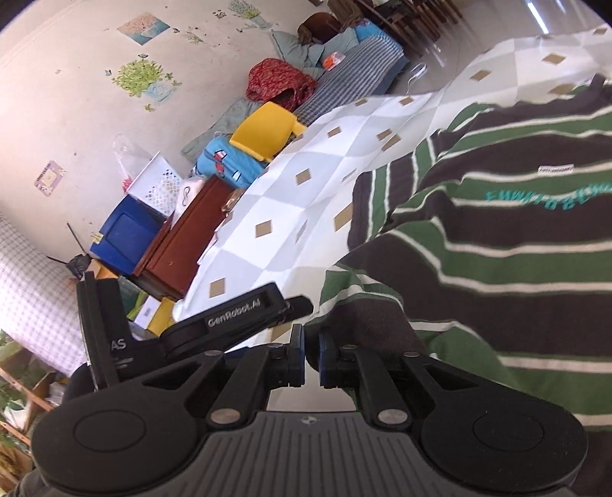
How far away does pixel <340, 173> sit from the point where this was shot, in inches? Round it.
About 27 inches.
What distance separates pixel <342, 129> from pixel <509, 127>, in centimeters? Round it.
About 63 centimeters.
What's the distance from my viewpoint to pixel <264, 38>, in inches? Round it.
About 71 inches.
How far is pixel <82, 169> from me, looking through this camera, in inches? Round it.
About 45 inches.
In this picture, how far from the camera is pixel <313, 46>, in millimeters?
About 1811 millimeters.
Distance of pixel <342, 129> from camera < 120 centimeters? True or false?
True.
